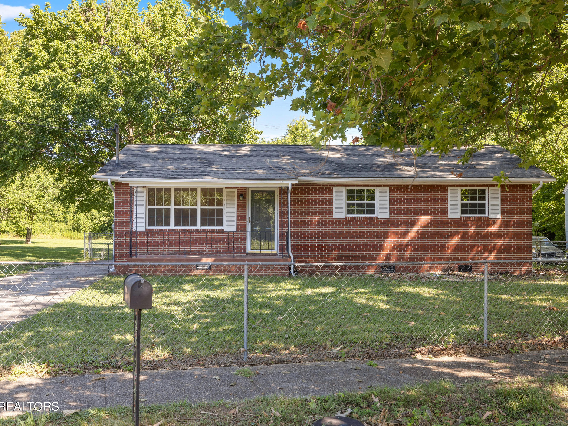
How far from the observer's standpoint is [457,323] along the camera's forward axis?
22.6 feet

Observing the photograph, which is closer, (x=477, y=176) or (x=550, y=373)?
(x=550, y=373)

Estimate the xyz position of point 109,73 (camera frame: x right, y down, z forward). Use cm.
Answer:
(-815, -649, 1934)

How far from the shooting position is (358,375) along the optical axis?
465 cm

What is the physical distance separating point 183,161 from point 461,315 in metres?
10.8

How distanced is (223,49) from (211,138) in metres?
18.8

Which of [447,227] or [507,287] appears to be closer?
[507,287]

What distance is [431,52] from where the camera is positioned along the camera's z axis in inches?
192

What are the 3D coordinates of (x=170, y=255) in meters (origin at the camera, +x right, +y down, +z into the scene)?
(-3.64, 1.38, 13.32)

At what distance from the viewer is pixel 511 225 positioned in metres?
14.2

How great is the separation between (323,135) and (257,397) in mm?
2653

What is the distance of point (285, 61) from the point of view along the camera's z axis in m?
5.56

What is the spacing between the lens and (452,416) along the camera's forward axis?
3688mm

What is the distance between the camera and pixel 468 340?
19.5 ft

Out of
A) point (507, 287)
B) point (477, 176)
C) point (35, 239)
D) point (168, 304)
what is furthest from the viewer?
point (35, 239)

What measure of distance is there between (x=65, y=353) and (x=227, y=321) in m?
2.53

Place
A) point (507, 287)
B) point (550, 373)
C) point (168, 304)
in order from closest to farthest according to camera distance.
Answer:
point (550, 373), point (168, 304), point (507, 287)

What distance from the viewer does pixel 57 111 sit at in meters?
19.0

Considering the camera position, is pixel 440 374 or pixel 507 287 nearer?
pixel 440 374

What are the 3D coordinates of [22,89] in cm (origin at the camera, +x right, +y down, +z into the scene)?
(-1170, -553, 1863)

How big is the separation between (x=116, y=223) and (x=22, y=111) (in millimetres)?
9410

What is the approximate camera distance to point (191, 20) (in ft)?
19.3

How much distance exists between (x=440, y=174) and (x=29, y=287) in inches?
496
